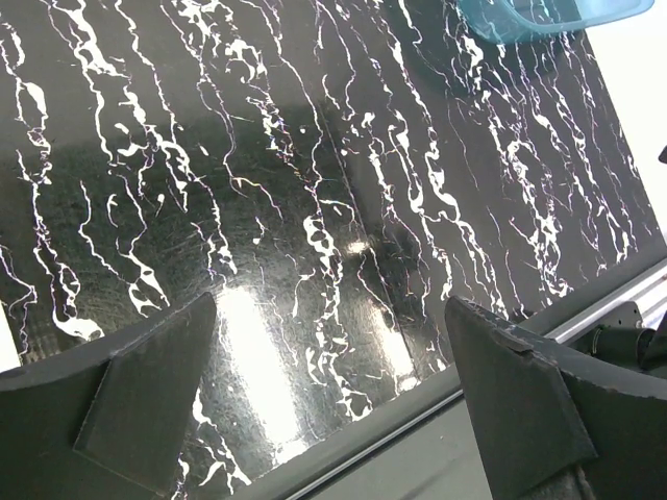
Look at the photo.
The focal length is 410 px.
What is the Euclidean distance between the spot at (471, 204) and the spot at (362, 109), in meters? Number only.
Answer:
0.17
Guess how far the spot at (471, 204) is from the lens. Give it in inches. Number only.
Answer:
19
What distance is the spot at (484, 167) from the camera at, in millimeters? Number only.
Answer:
510
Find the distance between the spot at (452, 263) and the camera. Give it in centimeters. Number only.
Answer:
47
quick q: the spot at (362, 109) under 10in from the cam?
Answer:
No
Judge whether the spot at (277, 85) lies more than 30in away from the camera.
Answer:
No
